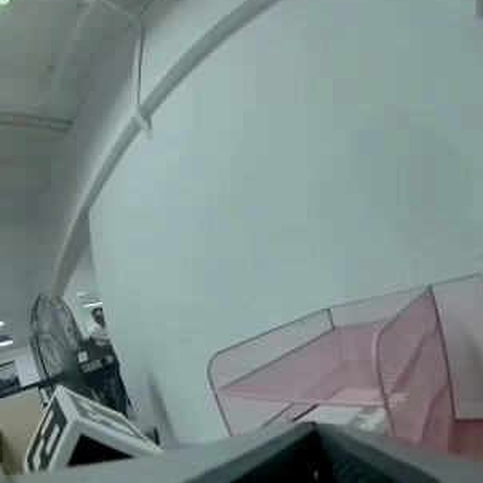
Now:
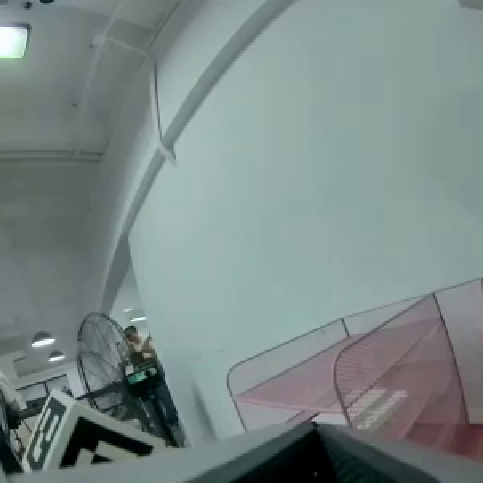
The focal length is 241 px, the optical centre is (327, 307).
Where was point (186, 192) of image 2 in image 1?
[159, 166]
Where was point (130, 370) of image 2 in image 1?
[83, 357]
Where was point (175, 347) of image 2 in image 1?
[132, 335]
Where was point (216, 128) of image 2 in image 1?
[202, 100]
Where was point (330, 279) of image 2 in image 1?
[315, 267]
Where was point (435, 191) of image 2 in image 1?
[434, 185]
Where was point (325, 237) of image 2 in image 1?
[313, 222]
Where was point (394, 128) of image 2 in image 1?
[397, 119]
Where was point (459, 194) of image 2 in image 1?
[458, 191]
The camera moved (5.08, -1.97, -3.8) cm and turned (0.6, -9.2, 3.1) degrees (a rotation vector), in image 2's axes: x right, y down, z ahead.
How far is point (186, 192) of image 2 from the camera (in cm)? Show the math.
Match in image 1: (159, 166)
Lens distortion: too large to triangulate
Depth ≈ 92.9 cm
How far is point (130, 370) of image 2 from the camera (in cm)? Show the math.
Match in image 1: (83, 357)
Lens distortion: too large to triangulate
Depth ≈ 96.6 cm
